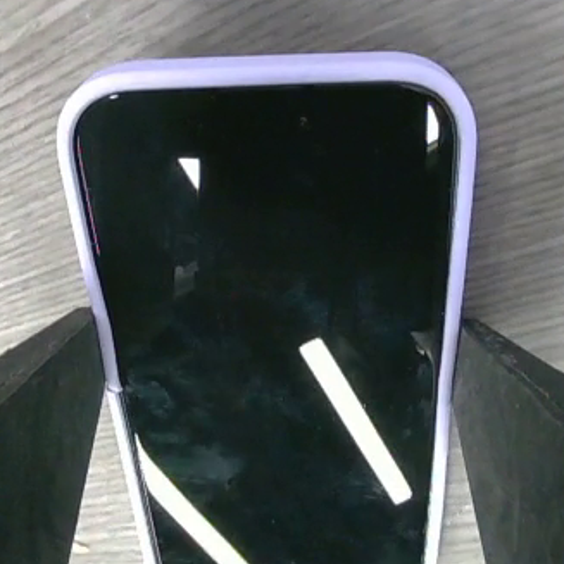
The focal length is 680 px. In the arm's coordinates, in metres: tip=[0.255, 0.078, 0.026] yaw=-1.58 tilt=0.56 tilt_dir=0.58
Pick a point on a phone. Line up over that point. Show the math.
Phone: pixel (273, 268)
Going straight down, the gripper lands at: (276, 330)
Gap right in the image ≈ 0.005 m
Gap up in the image ≈ 0.022 m
Image right, in the arm's axes = (cos(yaw), sin(yaw)) = (cos(-1.58), sin(-1.58)) = (-0.009, -1.000)
Image up, in the arm's axes = (-sin(yaw), cos(yaw)) = (1.000, -0.009)
Move = gap right × image right + gap up × image up = 0.005 × (-0.009, -1.000) + 0.022 × (1.000, -0.009) = (0.022, -0.005) m
Goal = tip + move = (0.255, 0.078) + (0.022, -0.005) = (0.277, 0.073) m
Distance to move = √(0.022² + (-0.005)²) = 0.023 m
Already lined up (within 0.02 m)? 0.023 ≥ 0.02, so no
